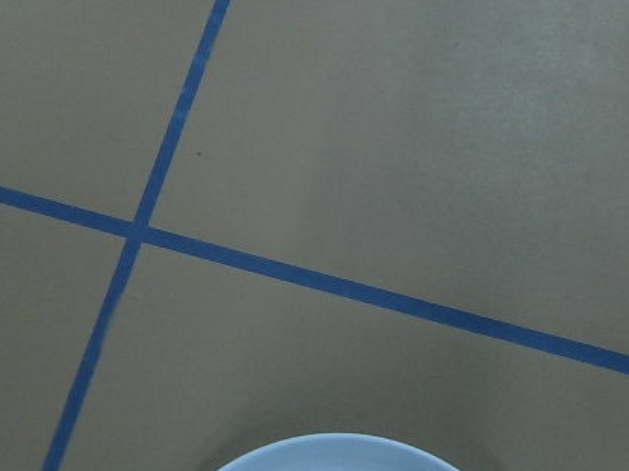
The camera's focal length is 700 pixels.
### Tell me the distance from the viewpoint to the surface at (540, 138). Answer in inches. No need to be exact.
Around 16 in.

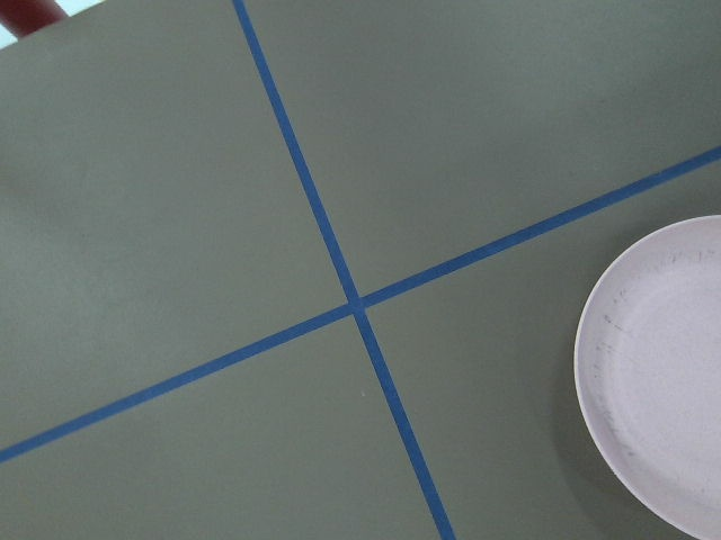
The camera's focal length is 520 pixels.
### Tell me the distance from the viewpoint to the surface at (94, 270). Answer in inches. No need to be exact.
Around 19 in.

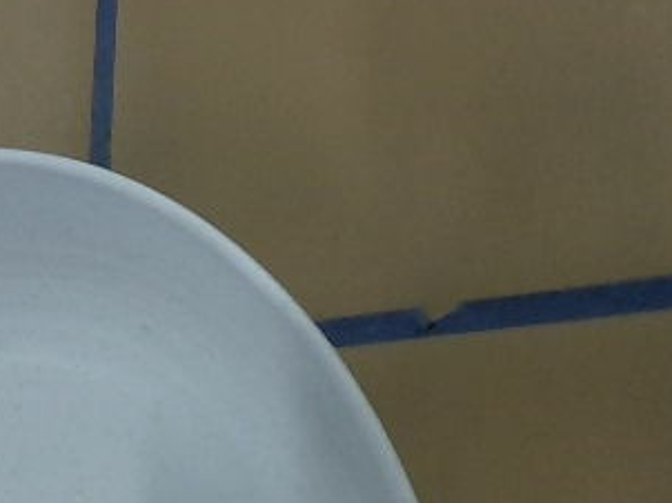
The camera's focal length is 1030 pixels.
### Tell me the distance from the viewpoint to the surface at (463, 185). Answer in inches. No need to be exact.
Around 13 in.

